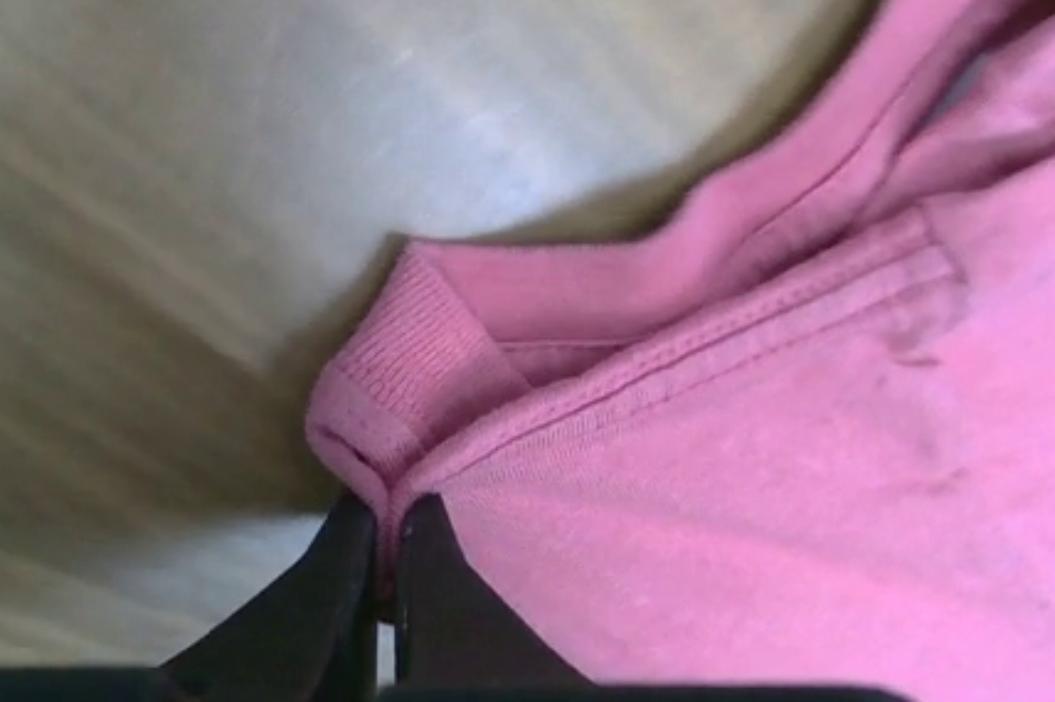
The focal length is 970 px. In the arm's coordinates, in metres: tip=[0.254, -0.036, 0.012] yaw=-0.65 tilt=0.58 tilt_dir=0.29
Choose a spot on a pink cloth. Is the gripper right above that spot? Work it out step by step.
Pink cloth: pixel (873, 422)
Where the gripper would land: (387, 478)
Gap right in the picture ≈ 0.086 m
Gap up in the picture ≈ -0.001 m
Picture right, in the arm's axes = (cos(yaw), sin(yaw)) = (cos(-0.65), sin(-0.65)) = (0.796, -0.605)
Picture up, in the arm's axes = (-sin(yaw), cos(yaw)) = (0.605, 0.796)
Move = gap right * picture right + gap up * picture up = 0.086 * (0.796, -0.605) + (-0.001) * (0.605, 0.796) = (0.068, -0.053) m
Target = tip + move = (0.254, -0.036) + (0.068, -0.053) = (0.322, -0.089) m
Distance to move = sqrt(0.068^2 + (-0.053)^2) = 0.086 m
Lined up (within 0.02 m)? 0.086 >= 0.02, so no
